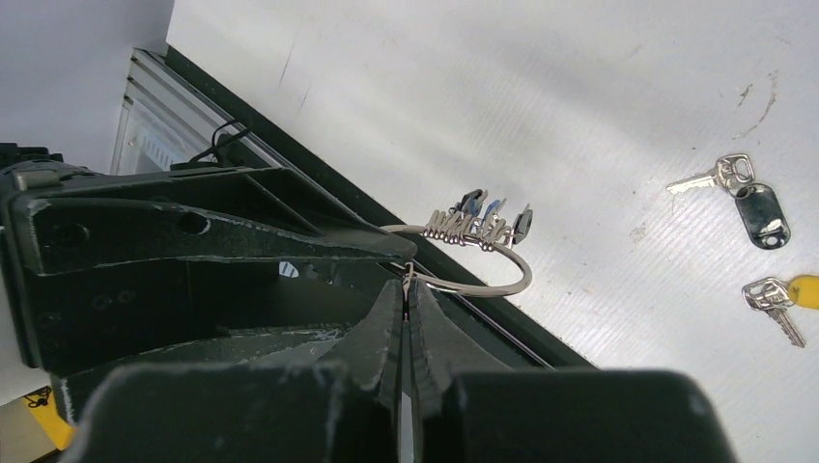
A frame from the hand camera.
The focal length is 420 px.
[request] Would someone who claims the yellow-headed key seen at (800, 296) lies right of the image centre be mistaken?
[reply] no
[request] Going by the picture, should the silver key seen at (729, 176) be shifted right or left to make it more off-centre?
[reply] right
